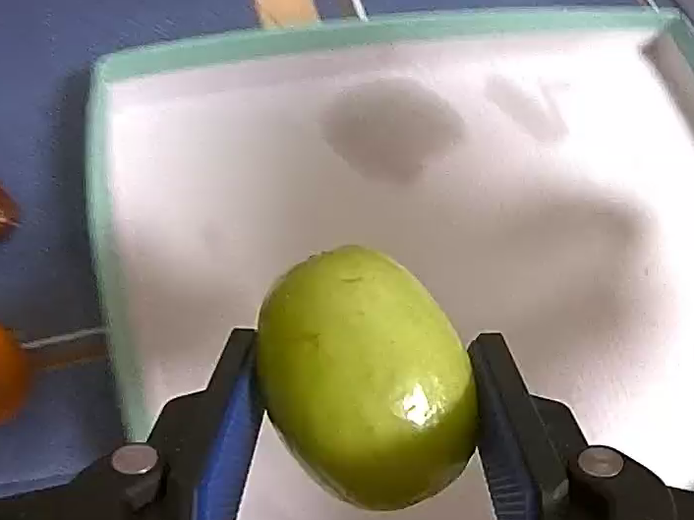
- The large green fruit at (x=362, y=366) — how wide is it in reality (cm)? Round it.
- 4 centimeters.
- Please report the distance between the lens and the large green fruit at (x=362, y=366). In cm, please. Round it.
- 9 centimeters.
